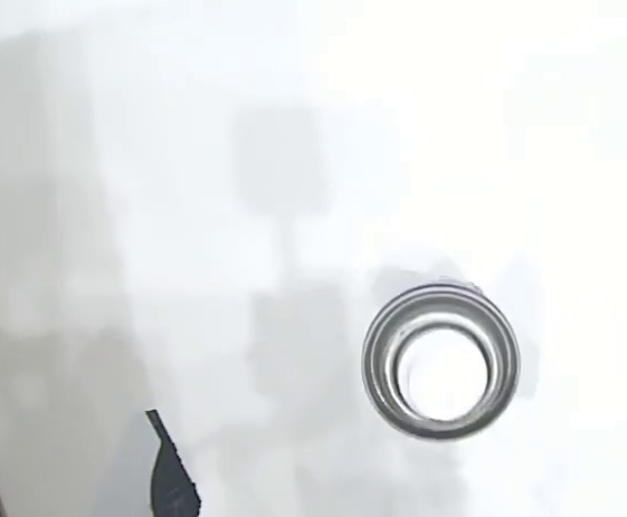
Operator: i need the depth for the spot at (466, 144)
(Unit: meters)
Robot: Estimated at 0.221 meters.
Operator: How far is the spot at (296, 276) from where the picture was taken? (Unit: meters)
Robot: Somewhere near 0.239 meters.
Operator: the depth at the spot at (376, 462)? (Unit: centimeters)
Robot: It's 23.5 centimeters away.
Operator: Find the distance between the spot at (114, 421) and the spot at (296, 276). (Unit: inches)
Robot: approx 4.2 inches
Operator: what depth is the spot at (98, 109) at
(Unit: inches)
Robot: I'd say 10.1 inches.
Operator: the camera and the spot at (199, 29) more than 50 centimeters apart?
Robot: Nope
